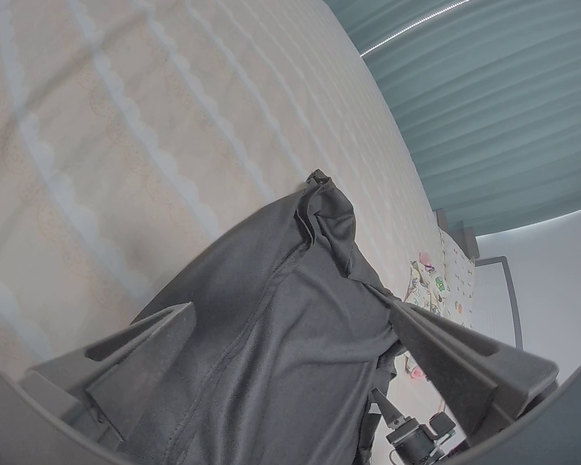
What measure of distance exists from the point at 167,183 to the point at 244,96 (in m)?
0.15

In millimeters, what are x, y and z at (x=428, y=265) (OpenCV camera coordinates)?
(472, 126, 658)

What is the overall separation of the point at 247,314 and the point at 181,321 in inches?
4.00

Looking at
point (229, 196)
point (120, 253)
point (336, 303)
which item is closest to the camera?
point (120, 253)

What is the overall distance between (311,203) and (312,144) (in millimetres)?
120

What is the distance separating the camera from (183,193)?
162 mm

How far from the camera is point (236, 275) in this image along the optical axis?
0.597 ft

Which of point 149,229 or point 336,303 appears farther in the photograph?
point 336,303

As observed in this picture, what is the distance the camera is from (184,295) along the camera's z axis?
0.481ft

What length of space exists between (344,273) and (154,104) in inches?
11.79

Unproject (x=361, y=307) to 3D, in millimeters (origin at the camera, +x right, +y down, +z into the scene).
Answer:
(112, 122, 328)

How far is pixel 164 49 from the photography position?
0.490 feet

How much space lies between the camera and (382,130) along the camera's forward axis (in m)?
0.69

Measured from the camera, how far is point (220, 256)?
17.4 centimetres

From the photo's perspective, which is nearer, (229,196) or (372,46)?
(229,196)

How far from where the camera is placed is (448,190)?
1409 mm

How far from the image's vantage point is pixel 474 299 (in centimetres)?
113.9

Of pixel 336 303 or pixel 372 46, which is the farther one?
pixel 372 46

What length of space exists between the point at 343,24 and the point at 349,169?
1321 millimetres

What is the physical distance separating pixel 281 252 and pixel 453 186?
68.40 inches

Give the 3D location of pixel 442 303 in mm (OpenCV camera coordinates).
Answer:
(442, 222, 540)

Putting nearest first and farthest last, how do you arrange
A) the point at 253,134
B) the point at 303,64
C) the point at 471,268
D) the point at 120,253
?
the point at 120,253 < the point at 253,134 < the point at 303,64 < the point at 471,268

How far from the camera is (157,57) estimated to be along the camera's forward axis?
14.4 cm
